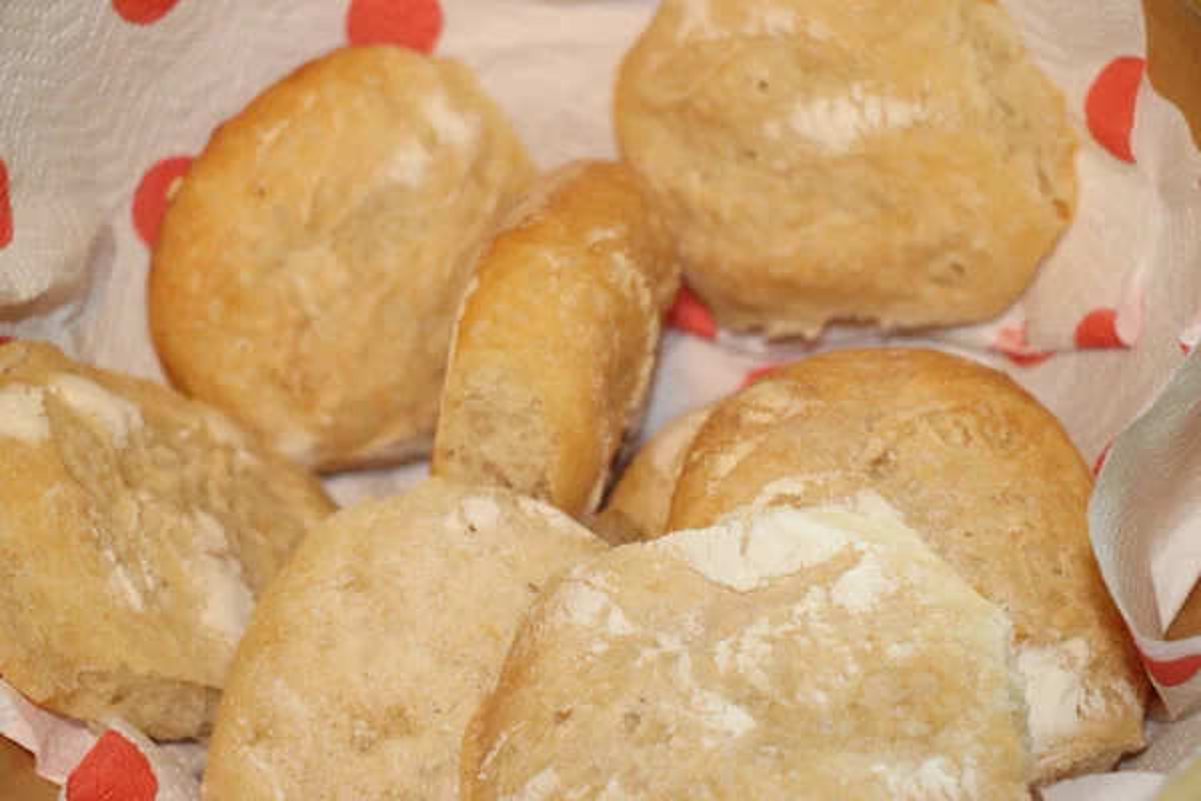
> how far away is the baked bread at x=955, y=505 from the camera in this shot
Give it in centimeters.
35.5 centimeters.
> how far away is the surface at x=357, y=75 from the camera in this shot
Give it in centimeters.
40.4 centimeters.
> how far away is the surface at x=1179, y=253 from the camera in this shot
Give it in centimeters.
36.9 centimeters.
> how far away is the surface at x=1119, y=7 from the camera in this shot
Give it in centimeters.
37.0 centimeters.
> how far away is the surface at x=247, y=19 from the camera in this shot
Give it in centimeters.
41.3 centimeters.
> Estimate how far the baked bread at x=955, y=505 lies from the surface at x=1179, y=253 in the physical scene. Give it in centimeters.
Around 6.8 centimeters, point to point.
